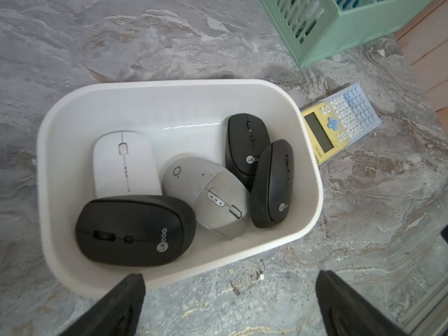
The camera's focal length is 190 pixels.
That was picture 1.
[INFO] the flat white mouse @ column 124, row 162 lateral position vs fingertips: Left by 104 mm
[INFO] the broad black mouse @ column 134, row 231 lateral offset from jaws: Left by 77 mm
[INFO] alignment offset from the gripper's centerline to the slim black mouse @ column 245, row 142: Right by 19 mm, up by 13 mm
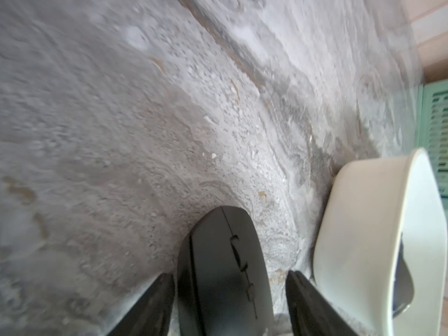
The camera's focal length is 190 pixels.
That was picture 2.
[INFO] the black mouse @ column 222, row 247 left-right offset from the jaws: Left by 4 mm
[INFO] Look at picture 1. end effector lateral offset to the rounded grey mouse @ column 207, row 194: Left by 23 mm
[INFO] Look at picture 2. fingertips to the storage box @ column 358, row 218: 124 mm
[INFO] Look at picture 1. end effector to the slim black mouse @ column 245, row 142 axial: 159 mm
